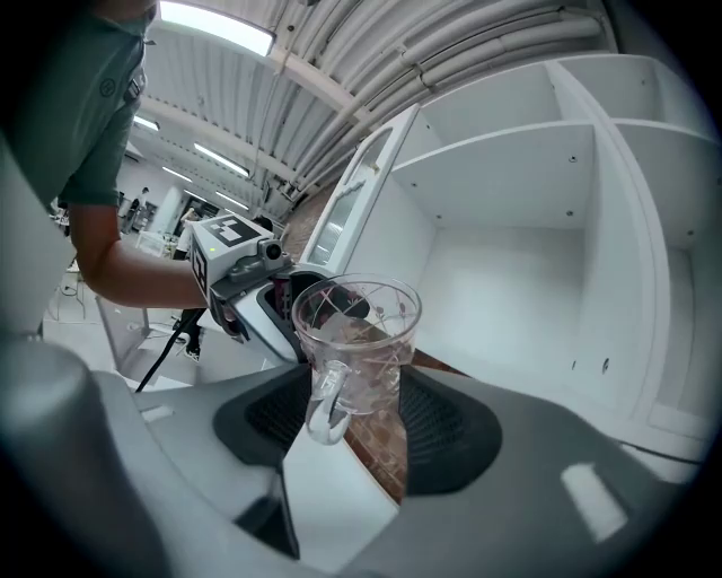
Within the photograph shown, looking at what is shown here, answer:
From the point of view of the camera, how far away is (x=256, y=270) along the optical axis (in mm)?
157

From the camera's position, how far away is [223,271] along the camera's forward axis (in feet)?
0.462

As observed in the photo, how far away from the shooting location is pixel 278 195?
12.072 feet

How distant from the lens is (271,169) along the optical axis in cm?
278.9

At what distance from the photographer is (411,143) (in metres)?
0.413

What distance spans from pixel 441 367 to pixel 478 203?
46.7 centimetres

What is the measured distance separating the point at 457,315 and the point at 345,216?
416mm

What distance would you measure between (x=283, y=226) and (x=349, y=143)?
2.541 meters

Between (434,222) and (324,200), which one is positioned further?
(324,200)

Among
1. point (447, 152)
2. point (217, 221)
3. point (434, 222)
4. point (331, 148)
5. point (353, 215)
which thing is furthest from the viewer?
point (331, 148)

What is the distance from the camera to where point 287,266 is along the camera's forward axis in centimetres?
18.9

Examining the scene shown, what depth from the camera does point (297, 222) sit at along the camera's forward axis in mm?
2962

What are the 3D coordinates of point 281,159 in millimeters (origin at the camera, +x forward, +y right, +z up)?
(2749, -1514, 2480)

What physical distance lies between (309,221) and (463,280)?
7.510 feet

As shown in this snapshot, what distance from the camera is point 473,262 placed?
40.7 cm

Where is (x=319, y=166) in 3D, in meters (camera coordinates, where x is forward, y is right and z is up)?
(2.012, -0.522, 1.613)

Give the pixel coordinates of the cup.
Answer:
[355, 356]

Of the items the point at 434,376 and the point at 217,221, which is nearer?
the point at 434,376
